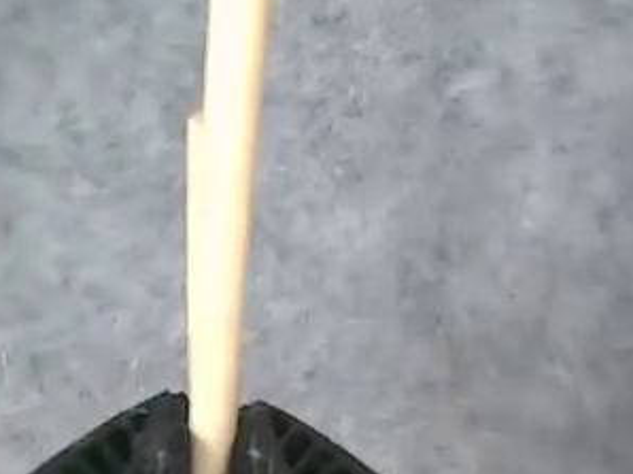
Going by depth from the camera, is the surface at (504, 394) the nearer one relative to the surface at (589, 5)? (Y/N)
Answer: N
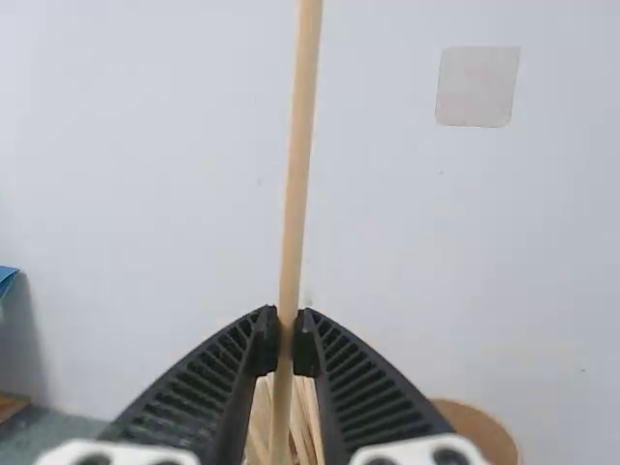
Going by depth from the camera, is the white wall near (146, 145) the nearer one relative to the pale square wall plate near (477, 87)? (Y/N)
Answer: N
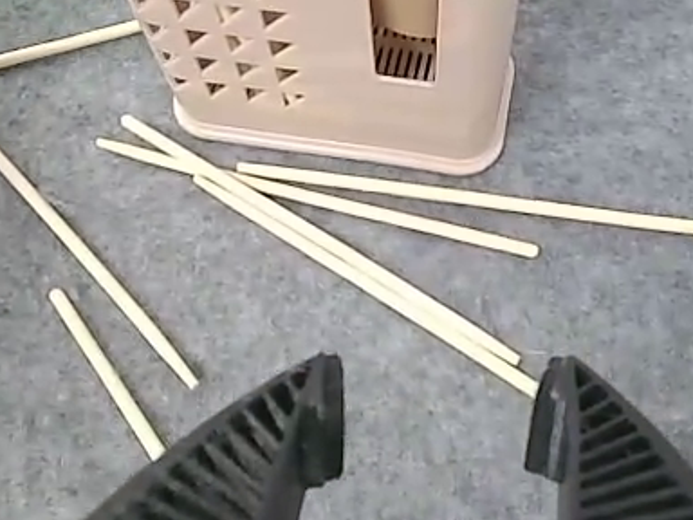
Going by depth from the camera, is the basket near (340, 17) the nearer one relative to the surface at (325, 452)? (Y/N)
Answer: N
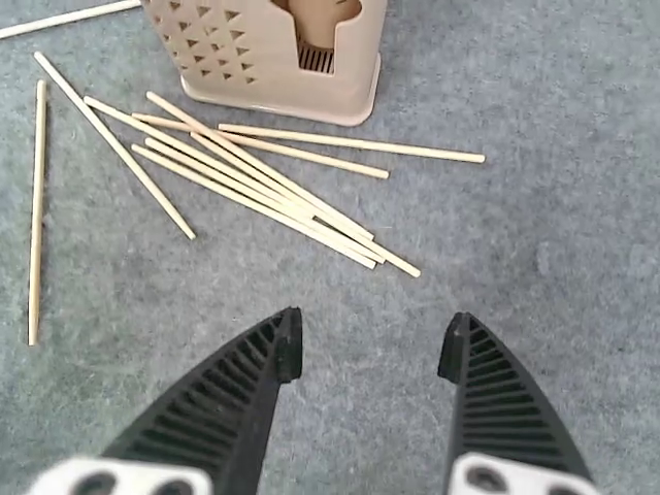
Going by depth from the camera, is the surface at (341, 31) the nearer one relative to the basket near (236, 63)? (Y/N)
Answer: Y
